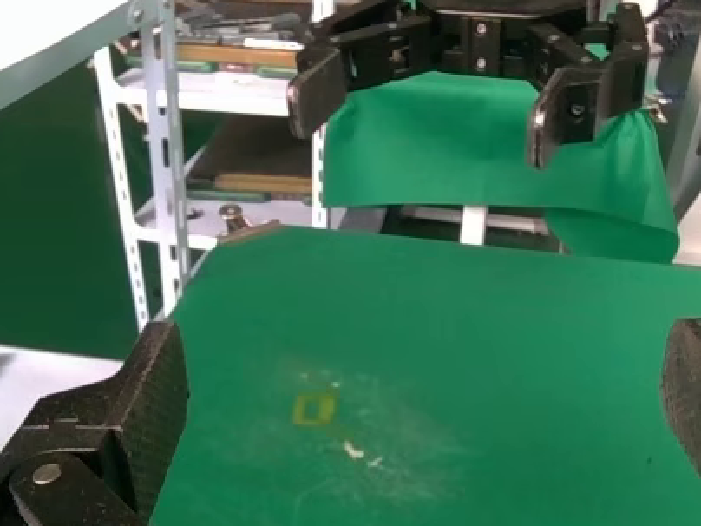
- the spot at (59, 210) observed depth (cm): 234
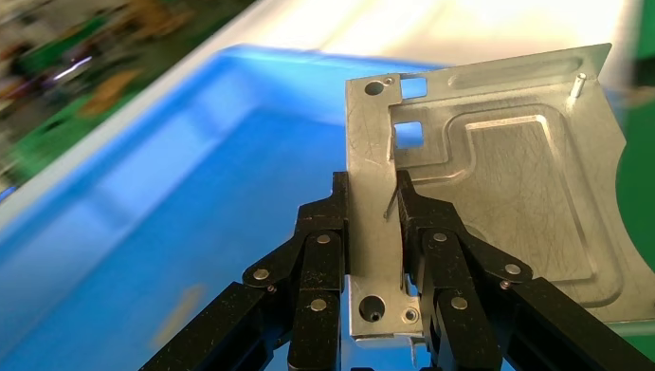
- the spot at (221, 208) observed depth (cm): 41
